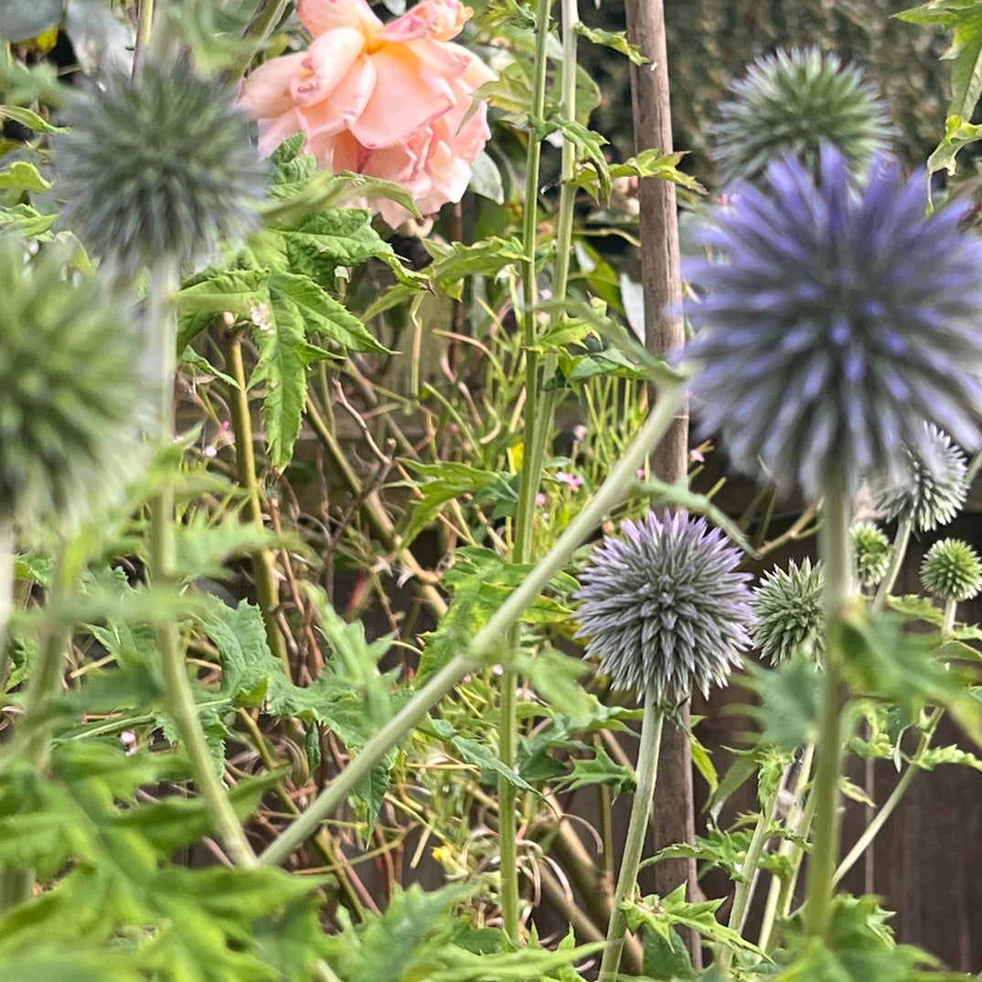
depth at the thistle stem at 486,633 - 67 cm.
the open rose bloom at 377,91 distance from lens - 93 cm.
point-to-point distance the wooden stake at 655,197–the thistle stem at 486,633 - 49 cm.
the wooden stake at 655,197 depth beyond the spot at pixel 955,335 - 50 cm.
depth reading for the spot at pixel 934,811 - 156 cm.
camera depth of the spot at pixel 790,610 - 100 cm.
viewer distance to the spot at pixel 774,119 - 77 cm.
